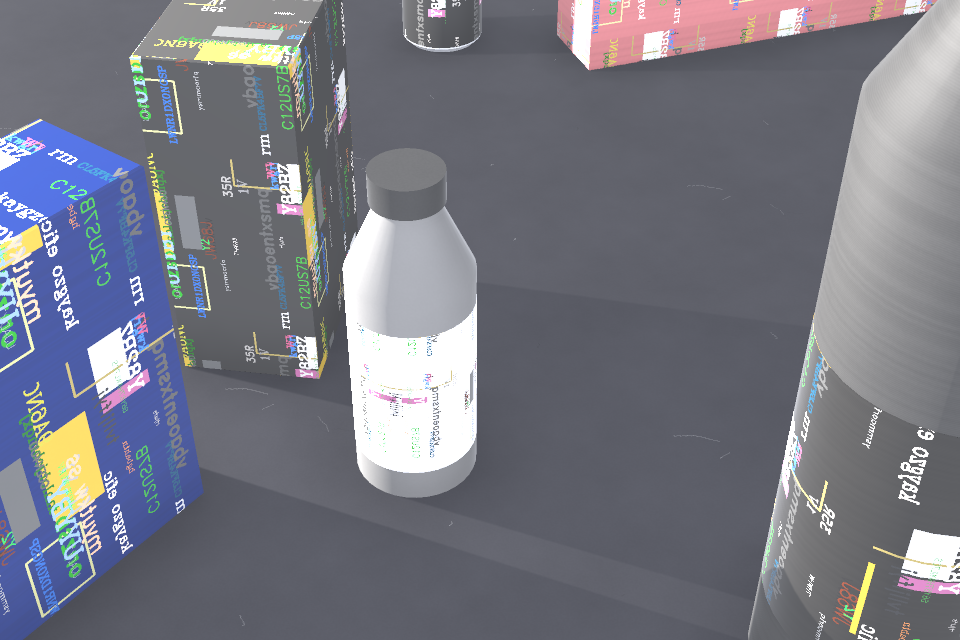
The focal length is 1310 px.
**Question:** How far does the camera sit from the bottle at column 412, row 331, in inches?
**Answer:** 19.8 inches

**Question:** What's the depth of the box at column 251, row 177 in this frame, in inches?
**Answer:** 21.7 inches

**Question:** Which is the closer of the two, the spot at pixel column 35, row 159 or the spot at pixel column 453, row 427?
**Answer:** The spot at pixel column 35, row 159

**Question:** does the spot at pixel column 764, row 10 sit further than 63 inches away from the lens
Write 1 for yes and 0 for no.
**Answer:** 0

